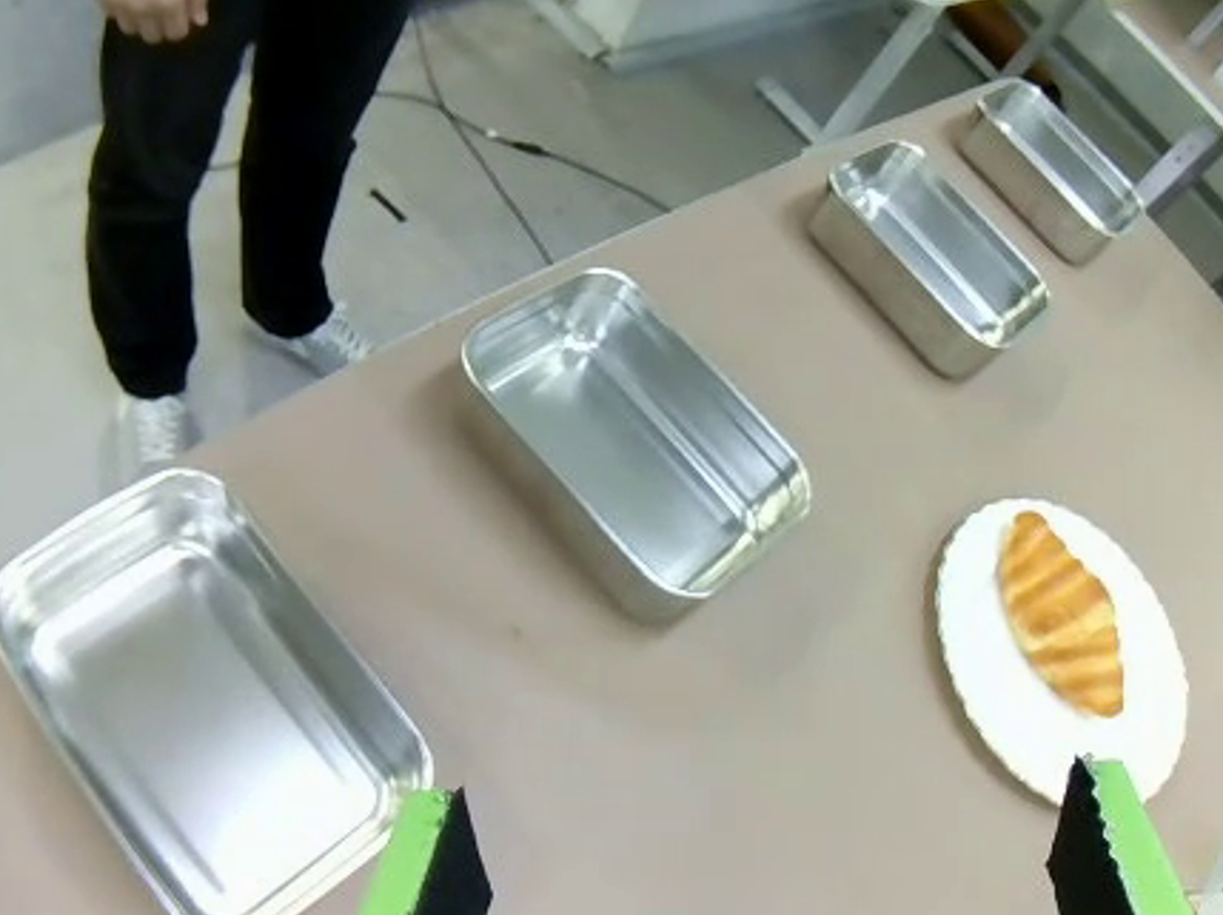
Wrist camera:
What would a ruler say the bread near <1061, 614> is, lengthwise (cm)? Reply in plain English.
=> The longest measurement of the bread near <1061, 614> is around 14.8 centimetres.
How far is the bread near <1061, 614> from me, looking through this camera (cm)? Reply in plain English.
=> The bread near <1061, 614> lies at roughly 64.3 centimetres from the camera.
